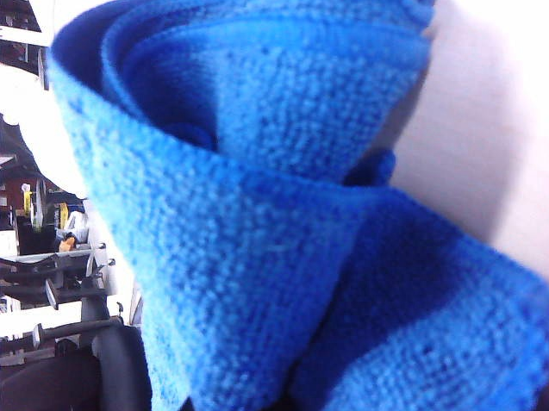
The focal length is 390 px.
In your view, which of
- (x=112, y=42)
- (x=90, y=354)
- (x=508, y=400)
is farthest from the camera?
(x=90, y=354)

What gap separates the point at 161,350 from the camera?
0.089 m

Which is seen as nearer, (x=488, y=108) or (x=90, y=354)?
(x=488, y=108)

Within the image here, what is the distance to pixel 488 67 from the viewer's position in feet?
0.230

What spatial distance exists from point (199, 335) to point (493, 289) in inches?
2.25

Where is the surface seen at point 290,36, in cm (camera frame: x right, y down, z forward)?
(0.3, -3.4, 7.8)

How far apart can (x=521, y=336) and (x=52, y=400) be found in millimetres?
2022

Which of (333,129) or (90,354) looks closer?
(333,129)

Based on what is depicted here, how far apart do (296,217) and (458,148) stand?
34mm

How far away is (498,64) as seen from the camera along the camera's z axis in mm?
69

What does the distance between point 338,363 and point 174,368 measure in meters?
0.036

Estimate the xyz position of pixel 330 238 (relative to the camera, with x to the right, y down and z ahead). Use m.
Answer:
(0.011, 0.007, 0.078)

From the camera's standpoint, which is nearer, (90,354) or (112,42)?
(112,42)

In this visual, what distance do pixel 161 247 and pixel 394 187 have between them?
52mm

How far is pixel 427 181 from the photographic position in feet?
0.268

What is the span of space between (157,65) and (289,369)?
0.246ft

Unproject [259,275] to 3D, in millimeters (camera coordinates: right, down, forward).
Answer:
(-3, 14, 76)

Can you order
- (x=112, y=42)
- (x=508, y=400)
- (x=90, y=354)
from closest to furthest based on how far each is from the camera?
(x=508, y=400)
(x=112, y=42)
(x=90, y=354)

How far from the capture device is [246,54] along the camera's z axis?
0.266 ft

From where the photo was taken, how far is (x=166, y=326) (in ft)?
0.272

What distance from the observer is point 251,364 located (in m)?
0.082

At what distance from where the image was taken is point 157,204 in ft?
0.238

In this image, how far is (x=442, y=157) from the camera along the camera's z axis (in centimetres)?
7.8
